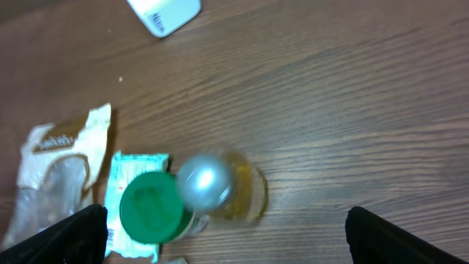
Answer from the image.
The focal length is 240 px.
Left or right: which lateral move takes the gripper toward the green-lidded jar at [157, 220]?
left
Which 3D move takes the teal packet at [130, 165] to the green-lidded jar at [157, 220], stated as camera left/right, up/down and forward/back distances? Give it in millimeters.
right 59 millimeters, down 37 millimeters and back 84 millimeters
